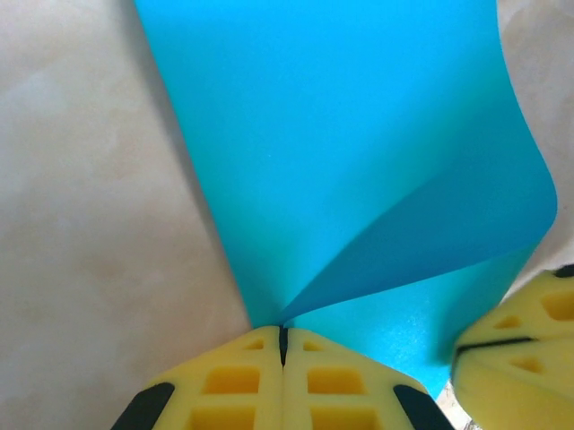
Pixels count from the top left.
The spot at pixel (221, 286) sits eight centimetres from the camera.
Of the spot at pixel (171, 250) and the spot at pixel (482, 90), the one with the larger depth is the spot at pixel (482, 90).
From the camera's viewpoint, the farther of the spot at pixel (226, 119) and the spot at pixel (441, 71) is the spot at pixel (441, 71).
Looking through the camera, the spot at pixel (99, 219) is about seven centimetres away.
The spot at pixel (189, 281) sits eight centimetres from the camera.
